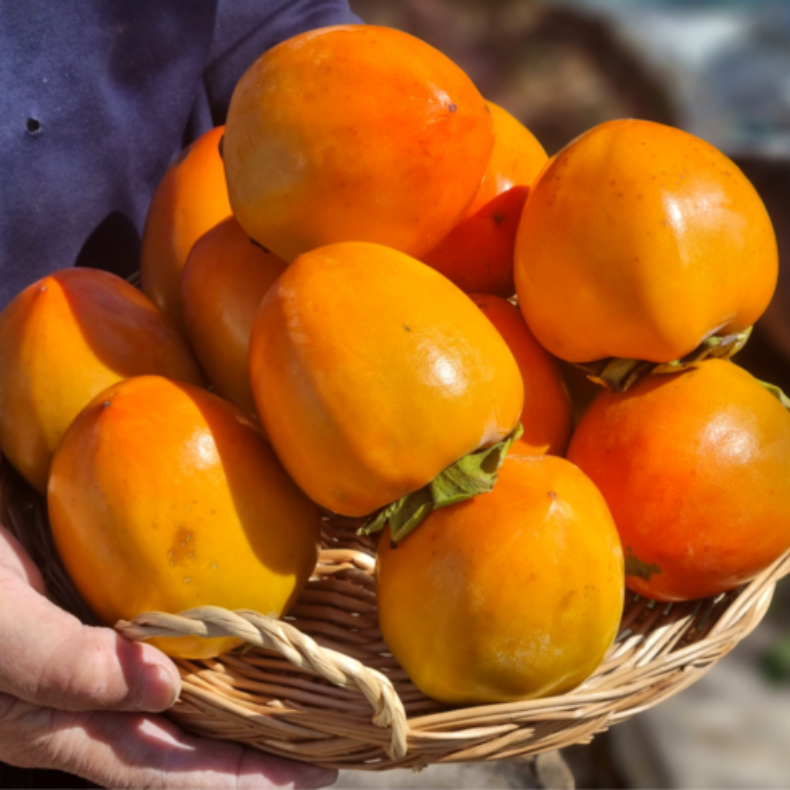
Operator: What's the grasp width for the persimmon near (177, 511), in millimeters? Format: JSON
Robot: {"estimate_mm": 74}
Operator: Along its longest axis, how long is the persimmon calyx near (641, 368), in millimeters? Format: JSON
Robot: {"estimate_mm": 47}
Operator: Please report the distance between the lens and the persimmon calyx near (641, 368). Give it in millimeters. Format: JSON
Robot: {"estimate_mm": 380}
